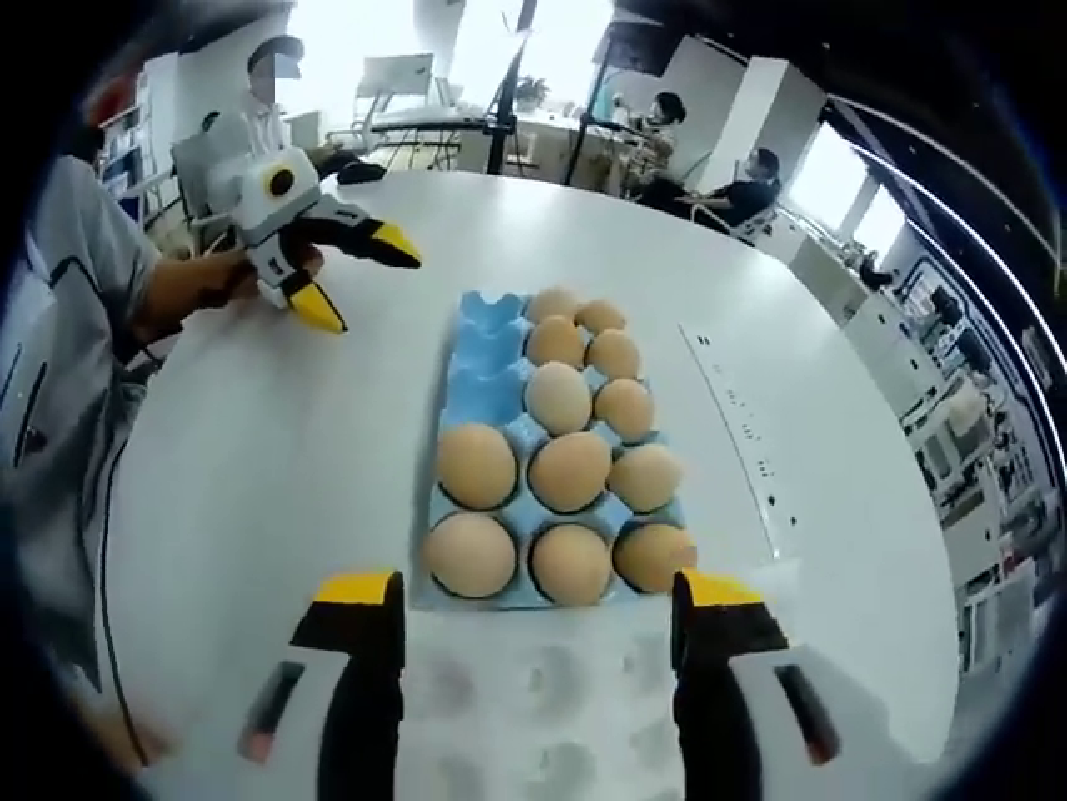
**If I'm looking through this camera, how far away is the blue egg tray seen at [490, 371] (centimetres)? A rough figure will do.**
approximately 24 cm

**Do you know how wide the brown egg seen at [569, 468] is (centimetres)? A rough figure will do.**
approximately 5 cm

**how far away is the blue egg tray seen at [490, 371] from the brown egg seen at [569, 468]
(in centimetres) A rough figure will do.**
approximately 9 cm

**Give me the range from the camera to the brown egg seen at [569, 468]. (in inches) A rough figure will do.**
approximately 7 in

